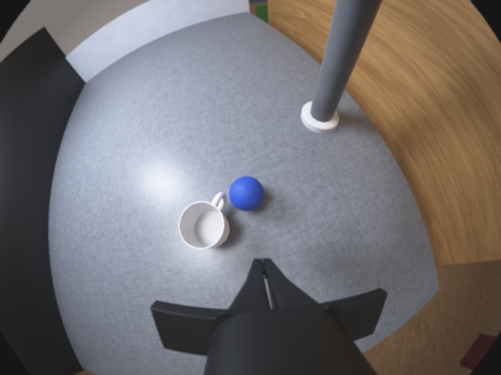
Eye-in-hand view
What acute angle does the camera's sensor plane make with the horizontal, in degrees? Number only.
20

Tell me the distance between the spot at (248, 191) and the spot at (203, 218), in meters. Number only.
0.110

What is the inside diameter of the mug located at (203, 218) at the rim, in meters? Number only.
0.073

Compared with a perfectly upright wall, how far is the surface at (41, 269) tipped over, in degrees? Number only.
0

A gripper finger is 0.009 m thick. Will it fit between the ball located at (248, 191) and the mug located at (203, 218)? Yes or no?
No.

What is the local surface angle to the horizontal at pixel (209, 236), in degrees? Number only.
0

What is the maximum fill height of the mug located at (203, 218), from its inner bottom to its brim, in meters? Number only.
0.056

